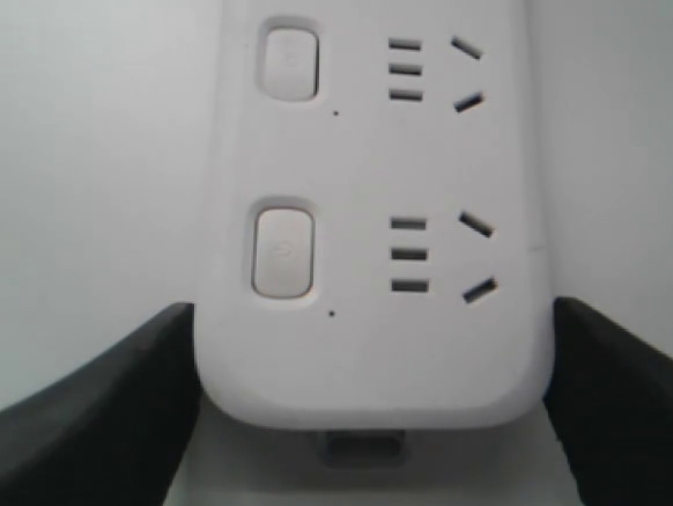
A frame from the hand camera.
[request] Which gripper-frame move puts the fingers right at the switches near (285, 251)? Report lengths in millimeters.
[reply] Left 17 mm, up 27 mm and back 2 mm.
